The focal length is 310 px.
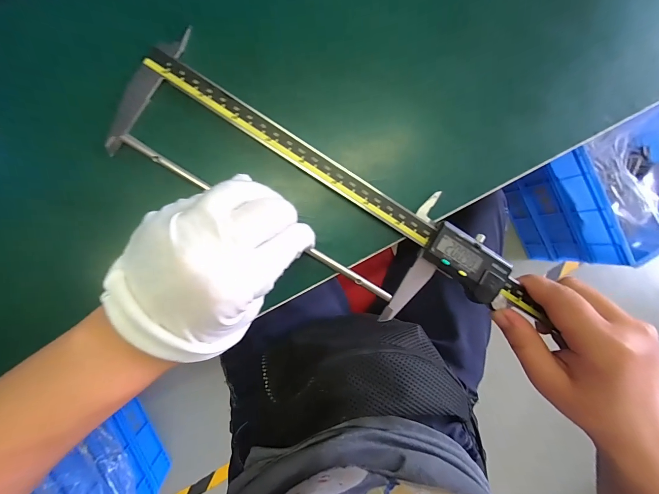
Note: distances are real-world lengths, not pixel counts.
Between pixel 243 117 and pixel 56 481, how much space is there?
2.501 feet

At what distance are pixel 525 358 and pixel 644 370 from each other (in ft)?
0.19

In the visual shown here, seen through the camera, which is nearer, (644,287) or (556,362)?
(556,362)

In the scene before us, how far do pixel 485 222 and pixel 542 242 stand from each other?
58.6cm

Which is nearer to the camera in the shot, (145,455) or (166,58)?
(166,58)

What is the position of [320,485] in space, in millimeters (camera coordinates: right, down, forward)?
(-6, 161, 209)

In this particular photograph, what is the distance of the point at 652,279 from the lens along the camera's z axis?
114.6 cm

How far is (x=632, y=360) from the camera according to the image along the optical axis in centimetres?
17.4

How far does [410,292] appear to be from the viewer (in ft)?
0.70

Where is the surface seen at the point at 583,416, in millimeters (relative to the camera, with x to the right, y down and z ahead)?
(165, 111, 201)

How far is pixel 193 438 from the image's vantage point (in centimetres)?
92.7

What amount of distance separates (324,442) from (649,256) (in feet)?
2.90

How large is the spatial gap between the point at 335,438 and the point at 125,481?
676mm

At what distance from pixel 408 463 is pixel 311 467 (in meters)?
0.08

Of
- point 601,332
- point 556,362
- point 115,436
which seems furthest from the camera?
point 115,436

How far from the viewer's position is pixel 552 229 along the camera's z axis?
868 mm

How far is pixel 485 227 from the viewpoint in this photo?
480mm

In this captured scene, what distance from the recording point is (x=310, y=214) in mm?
213

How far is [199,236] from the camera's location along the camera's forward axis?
0.14 metres

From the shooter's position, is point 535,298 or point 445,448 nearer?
point 535,298

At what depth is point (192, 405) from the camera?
3.113ft

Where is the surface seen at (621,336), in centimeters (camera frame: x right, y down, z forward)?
(16.7, 5.1, 17.7)

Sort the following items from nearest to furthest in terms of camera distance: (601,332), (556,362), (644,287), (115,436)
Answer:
(601,332) < (556,362) < (115,436) < (644,287)
